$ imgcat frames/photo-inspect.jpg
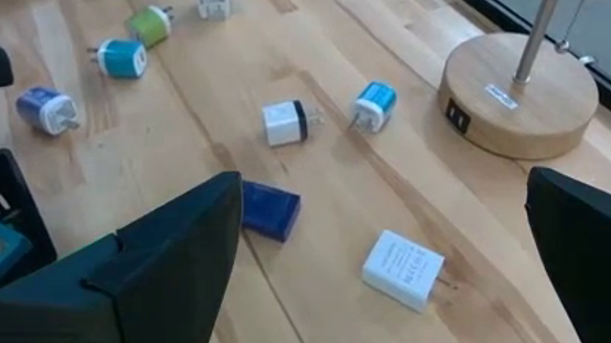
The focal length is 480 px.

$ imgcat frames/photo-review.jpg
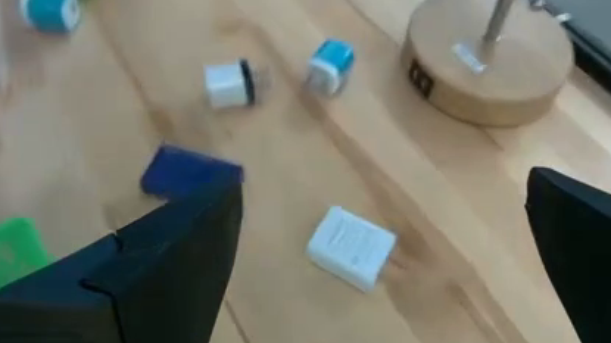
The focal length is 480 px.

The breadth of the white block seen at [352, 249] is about 1.8 inches.
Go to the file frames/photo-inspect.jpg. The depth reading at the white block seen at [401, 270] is 12.6 inches.
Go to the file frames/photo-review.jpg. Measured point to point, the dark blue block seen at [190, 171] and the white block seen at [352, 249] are 4.8 inches apart.
